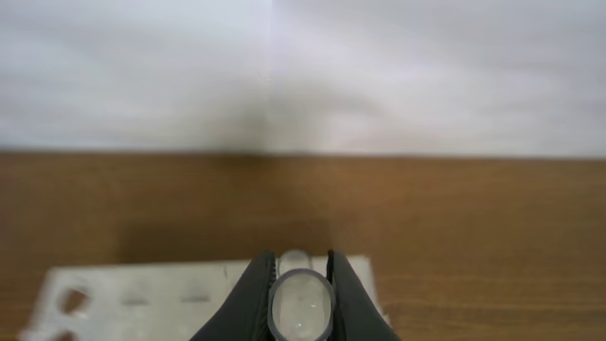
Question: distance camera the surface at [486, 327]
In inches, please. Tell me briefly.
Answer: The surface at [486, 327] sits 10.4 inches from the camera.

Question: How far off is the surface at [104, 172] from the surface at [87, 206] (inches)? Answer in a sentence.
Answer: Going straight from the surface at [87, 206] to the surface at [104, 172] covers 1.5 inches.

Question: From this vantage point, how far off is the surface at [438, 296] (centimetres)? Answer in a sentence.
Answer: The estimated depth of the surface at [438, 296] from the camera is 27.6 centimetres.

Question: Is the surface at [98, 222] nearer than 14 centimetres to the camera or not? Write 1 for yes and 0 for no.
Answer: 0

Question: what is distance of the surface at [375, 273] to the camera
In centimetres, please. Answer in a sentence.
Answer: The surface at [375, 273] lies at roughly 28.0 centimetres from the camera.

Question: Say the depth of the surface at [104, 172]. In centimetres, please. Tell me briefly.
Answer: The surface at [104, 172] is at a depth of 30.3 centimetres.

